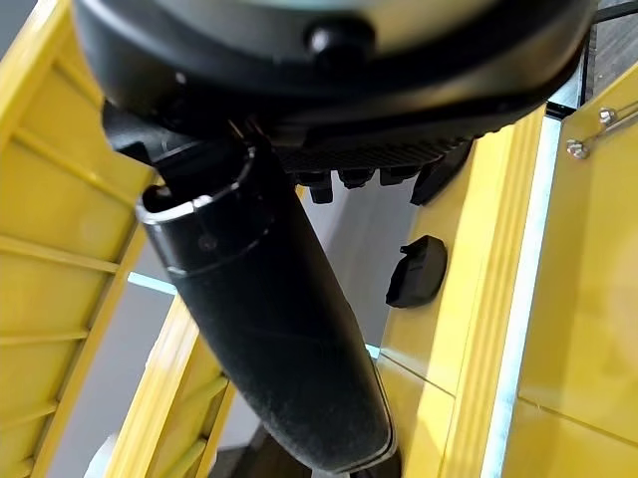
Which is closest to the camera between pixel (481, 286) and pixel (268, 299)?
Pixel (268, 299).
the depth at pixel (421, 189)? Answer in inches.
Approx. 32.5 inches.
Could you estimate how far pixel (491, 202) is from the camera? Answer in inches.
Approx. 18.2 inches.
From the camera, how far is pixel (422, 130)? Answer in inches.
Approx. 2.4 inches.
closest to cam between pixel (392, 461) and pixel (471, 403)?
Pixel (471, 403).
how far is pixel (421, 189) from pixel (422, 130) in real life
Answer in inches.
Approx. 32.2 inches.
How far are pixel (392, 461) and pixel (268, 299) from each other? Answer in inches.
Approx. 21.1 inches.
